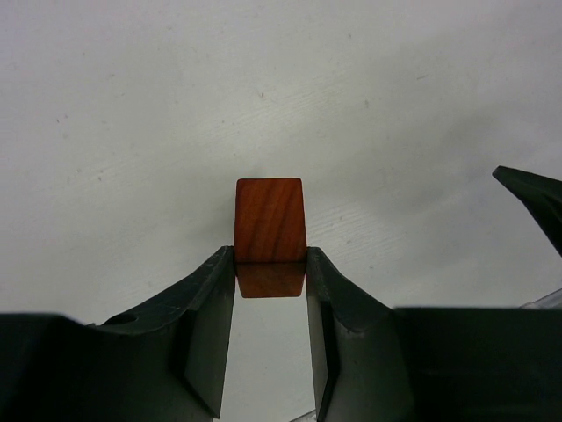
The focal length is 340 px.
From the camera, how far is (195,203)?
1.028 feet

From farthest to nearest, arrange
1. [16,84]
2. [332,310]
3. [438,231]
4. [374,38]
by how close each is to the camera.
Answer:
1. [438,231]
2. [374,38]
3. [16,84]
4. [332,310]

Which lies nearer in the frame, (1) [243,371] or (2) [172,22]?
(2) [172,22]

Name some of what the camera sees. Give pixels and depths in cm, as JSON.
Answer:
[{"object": "reddish-brown block", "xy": [270, 220], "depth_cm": 14.6}]

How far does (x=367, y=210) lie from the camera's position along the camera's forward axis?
34.5 cm

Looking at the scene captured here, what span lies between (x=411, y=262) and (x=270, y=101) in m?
0.217

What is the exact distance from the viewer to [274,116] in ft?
1.055

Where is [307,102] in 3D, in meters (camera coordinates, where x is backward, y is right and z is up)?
(-0.327, 0.020, 0.107)

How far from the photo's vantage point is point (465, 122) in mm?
363

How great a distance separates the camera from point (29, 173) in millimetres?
287

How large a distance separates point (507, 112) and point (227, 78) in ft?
0.995

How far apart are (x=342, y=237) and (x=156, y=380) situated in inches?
11.52

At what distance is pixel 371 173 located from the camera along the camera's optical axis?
1.128 ft

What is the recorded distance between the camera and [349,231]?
0.343 m

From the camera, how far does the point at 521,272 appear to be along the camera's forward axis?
382 millimetres

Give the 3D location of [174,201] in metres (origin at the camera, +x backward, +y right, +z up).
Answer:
(-0.310, -0.102, 0.011)

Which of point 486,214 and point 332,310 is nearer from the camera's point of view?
point 332,310

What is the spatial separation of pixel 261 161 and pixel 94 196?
15.0 centimetres
